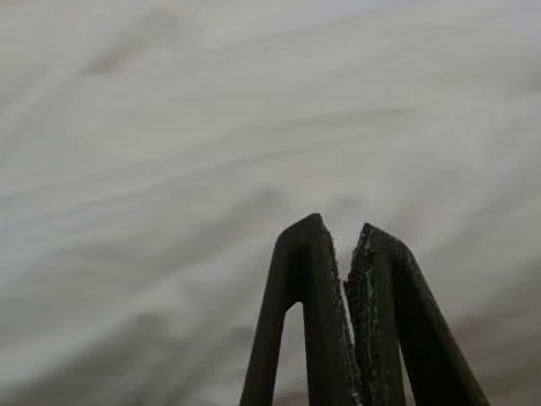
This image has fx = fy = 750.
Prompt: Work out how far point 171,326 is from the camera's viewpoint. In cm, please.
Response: 19.7 cm

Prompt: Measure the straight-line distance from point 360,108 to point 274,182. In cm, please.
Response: 3.3 cm

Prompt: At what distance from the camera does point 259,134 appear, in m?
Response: 0.211 m

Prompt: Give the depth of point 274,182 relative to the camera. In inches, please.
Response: 7.9 in

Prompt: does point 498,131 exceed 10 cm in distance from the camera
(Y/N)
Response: Y

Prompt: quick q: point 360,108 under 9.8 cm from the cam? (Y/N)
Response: N

